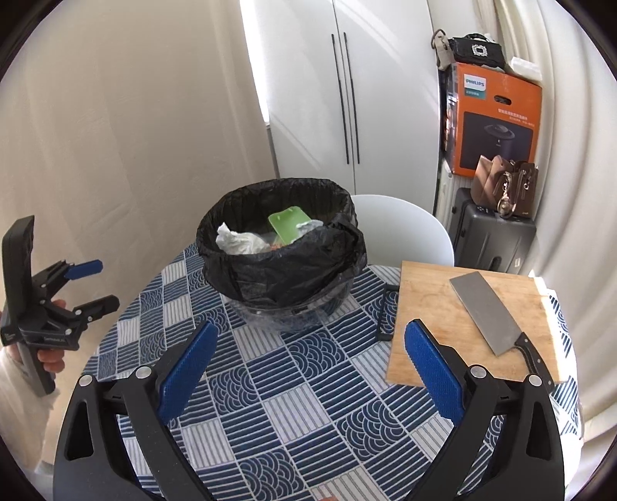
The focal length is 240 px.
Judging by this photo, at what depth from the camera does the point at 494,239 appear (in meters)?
0.754

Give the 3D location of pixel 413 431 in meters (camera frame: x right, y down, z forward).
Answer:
(0.142, 0.234, 0.228)

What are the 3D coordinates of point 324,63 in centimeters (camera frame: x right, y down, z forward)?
(9.1, -102.9, 95.9)

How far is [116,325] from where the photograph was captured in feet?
1.408

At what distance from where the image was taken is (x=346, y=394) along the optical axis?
0.293m

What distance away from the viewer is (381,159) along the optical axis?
4.039 feet

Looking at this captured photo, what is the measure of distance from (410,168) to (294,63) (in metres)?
0.893

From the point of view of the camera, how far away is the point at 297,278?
0.272 metres

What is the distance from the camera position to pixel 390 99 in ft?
3.252

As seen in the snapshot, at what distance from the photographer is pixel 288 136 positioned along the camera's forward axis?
4.343 feet

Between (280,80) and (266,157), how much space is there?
0.497 metres

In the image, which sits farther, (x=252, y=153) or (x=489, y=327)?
(x=252, y=153)

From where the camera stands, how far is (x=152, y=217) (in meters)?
0.706

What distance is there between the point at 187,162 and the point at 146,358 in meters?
0.754

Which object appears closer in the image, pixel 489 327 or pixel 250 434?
pixel 250 434

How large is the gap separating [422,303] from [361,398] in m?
0.190

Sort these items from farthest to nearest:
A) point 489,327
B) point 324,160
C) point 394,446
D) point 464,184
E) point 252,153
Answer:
point 324,160 → point 252,153 → point 464,184 → point 489,327 → point 394,446

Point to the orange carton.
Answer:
(495, 125)
